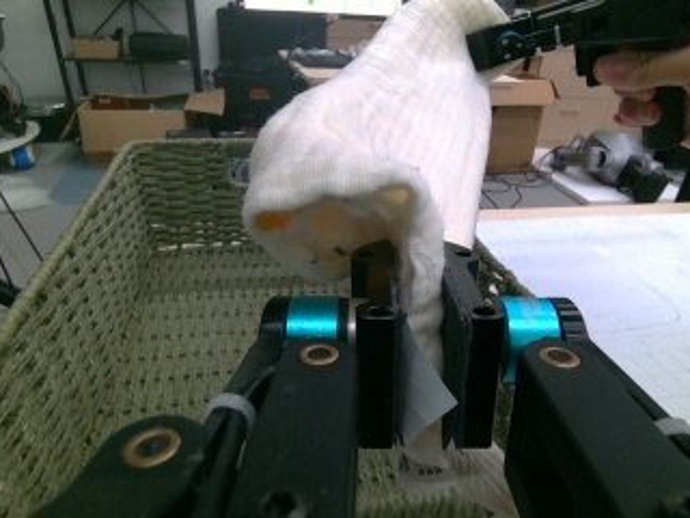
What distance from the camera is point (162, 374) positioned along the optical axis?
0.334 m

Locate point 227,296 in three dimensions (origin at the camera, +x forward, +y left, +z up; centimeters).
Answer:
(42.1, 10.4, -3.4)

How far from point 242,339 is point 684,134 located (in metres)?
0.348

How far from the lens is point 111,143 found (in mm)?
2422

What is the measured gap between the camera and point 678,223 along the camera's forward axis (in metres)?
0.632

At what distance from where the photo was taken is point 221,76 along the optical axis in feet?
8.685

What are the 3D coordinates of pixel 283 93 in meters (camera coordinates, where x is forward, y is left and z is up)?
(2.680, 0.350, 0.945)

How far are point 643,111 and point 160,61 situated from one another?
294.5 centimetres

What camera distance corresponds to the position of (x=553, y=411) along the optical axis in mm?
59

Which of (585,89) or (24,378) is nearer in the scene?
(24,378)

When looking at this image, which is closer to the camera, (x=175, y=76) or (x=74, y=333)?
(x=74, y=333)

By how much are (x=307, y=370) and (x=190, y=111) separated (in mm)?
2635

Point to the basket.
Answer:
[121, 292]

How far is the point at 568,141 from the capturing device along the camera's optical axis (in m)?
2.986

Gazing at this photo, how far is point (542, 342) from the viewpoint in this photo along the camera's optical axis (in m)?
0.074

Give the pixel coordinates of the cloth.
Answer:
(382,139)

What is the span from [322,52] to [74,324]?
1679 millimetres

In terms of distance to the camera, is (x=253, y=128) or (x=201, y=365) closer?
(x=201, y=365)

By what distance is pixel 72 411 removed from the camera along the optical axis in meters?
0.257
